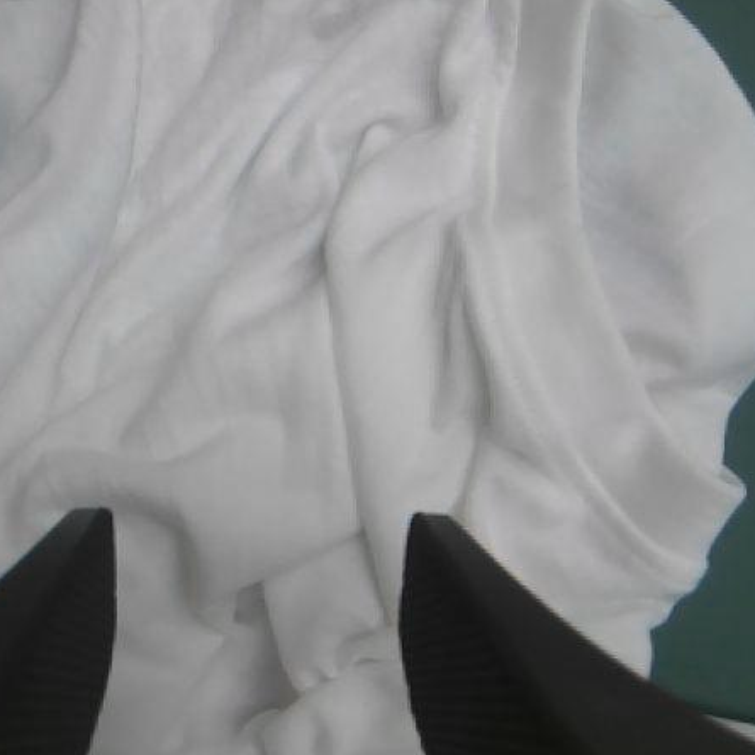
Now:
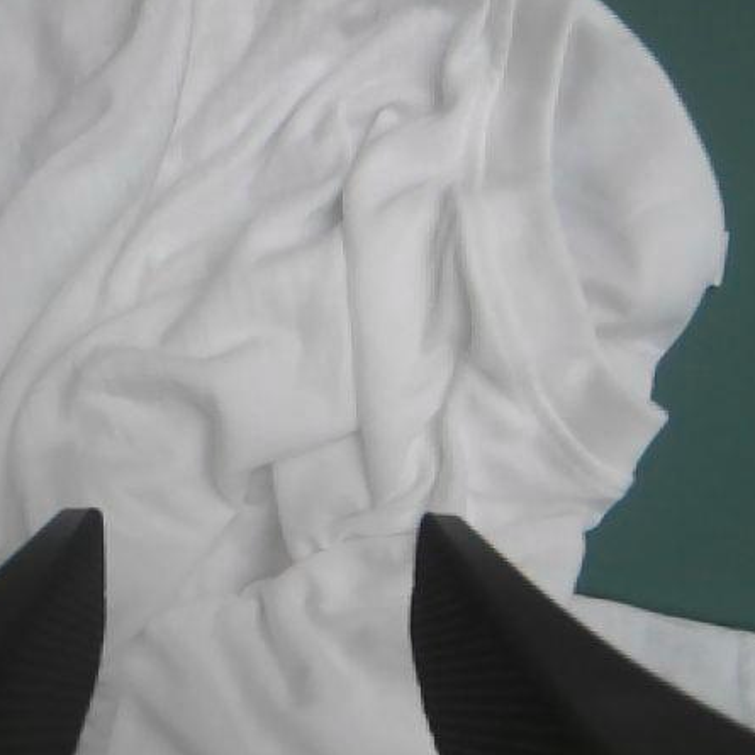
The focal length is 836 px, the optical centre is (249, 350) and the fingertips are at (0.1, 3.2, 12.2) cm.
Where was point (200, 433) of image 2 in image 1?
[169, 553]
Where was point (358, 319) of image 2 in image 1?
[351, 396]
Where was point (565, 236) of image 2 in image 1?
[599, 272]
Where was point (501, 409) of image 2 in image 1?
[537, 493]
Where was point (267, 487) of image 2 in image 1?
[259, 606]
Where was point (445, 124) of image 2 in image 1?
[446, 139]
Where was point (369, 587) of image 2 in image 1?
[388, 724]
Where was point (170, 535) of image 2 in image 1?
[143, 681]
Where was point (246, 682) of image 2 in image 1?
out of view
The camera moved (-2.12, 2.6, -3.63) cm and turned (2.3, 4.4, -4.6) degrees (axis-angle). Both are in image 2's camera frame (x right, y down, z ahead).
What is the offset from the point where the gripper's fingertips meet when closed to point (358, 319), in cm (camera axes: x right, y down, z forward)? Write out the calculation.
Same point in image 1: (351, 396)
Lens distortion: small
With the camera's turn undone = (351, 396) rotated by (-2.3, -4.4, 4.6) degrees = (281, 435)
Shift in y = 435 - 319 = 116 px
Pixels from centre = 435 - 350 = 85 px
Depth = (focal length * move down - pixels from centre * move ahead) / shift = (836 * 2.6 - 85 * (-3.63)) / 116 = (2173.6 - (-308.55)) / 116 = 2482.15 / 116 = 21.4 cm
Right of the camera = (x - centre x) * depth / focal length = (358 - 249) * 21.4 / 836 = 2.8 cm
Down from the camera = (y - centre y) * depth / focal length = (319 - 350) * 21.4 / 836 = -0.8 cm
From the fingertips = (right, down, depth) - fingertips = (2.8, -0.8, 21.4) - (0.1, 3.2, 12.2) = (2.7, -4.0, 9.2) cm
Would closing now pinch that exact spot? no
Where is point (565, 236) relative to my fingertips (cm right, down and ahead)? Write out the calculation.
Same point in image 1: (599, 272)
Lens distortion: small
With the camera's turn undone = (599, 272) rotated by (-2.3, -4.4, 4.6) degrees = (529, 332)
Shift in y = 332 - 236 = 96 px
Pixels from centre = 332 - 350 = -18 px
Depth = (focal length * move down - pixels from centre * move ahead) / shift = (836 * 2.6 - (-18) * (-3.63)) / 96 = (2173.6 - 65.34) / 96 = 2108.26 / 96 = 22.0 cm
Right of the camera = (x - centre x) * depth / focal length = (565 - 249) * 22.0 / 836 = 8.3 cm
Down from the camera = (y - centre y) * depth / focal length = (236 - 350) * 22.0 / 836 = -3.0 cm
From the fingertips = (right, down, depth) - fingertips = (8.3, -3.0, 22.0) - (0.1, 3.2, 12.2) = (8.2, -6.2, 9.8) cm
Would closing now pinch that exact spot? no
